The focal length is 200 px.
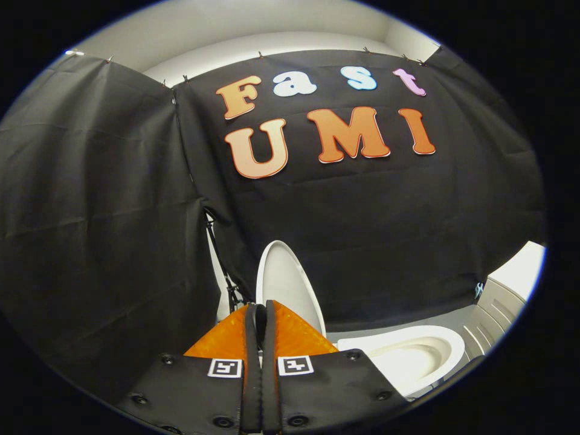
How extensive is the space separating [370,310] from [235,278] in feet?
3.04

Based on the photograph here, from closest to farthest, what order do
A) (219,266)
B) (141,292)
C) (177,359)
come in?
(177,359), (141,292), (219,266)

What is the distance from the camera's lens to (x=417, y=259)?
95.1 cm

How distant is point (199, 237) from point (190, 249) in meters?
0.10

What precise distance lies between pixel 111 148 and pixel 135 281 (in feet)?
2.23

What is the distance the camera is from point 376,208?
951mm

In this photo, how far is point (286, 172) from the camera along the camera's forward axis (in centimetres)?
99.8

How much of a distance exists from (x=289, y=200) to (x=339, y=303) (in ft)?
2.55

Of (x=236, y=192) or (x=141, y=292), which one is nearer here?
(x=141, y=292)

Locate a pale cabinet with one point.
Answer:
[502, 302]

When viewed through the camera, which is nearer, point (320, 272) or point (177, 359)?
point (177, 359)

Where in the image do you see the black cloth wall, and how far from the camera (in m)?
(98, 199), 0.490 m

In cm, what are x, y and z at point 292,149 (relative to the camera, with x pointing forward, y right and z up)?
(96.4, 2.3, 39.9)

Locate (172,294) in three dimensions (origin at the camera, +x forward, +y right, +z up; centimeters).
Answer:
(78.6, -57.1, -44.0)

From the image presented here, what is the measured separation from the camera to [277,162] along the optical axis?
0.99 m

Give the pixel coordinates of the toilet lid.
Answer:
(285, 284)

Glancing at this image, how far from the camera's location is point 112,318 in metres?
0.43

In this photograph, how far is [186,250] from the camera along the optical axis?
938 mm

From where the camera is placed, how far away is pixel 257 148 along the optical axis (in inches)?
38.91

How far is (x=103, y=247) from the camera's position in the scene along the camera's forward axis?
1.609 ft

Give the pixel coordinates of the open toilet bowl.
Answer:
(412, 357)
